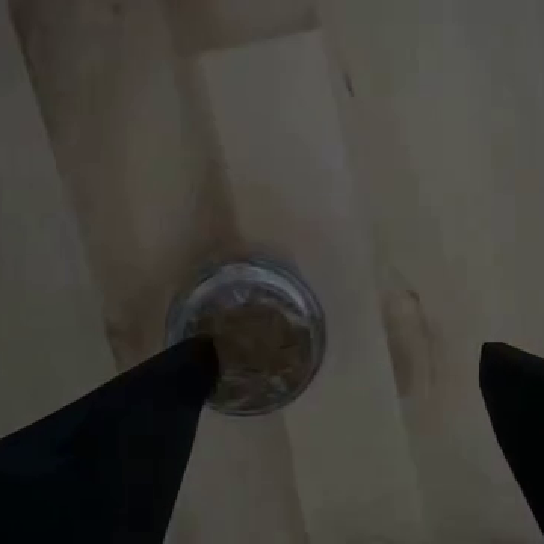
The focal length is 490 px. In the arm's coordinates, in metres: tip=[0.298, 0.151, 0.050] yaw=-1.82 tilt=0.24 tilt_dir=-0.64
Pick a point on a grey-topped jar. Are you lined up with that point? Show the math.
Grey-topped jar: at (248, 336)
Going straight down, the gripper lands at: (314, 304)
Offset right in the image ≈ -0.022 m
Offset up in the image ≈ 0.005 m, ignoring height (the point only appears below the landing spot because of the viewpoint)
Image right, in the arm's axes = (cos(yaw), sin(yaw)) = (cos(-1.82), sin(-1.82)) = (-0.247, -0.969)
Image up, in the arm's axes = (-sin(yaw), cos(yaw)) = (0.969, -0.247)
Move = offset right × image right + offset up × image up = -0.022 × (-0.247, -0.969) + 0.005 × (0.969, -0.247) = (0.010, 0.020) m
Target = tip + move = (0.298, 0.151) + (0.010, 0.020) = (0.308, 0.171) m
Length of the move = √(0.010² + 0.020²) = 0.022 m
Lined up (within 0.02 m)? 0.022 ≥ 0.02, so no
